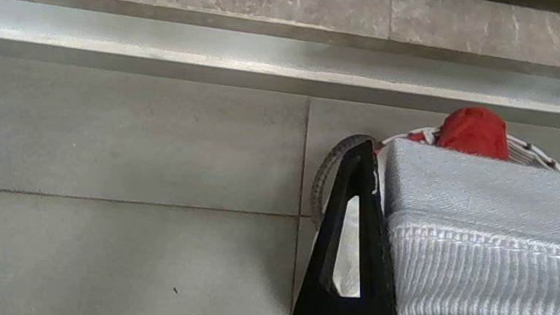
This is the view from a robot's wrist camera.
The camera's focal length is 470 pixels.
How far does the camera sit from the red cloth?
Answer:
55 centimetres.
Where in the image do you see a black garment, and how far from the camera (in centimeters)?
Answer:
Not in this picture.
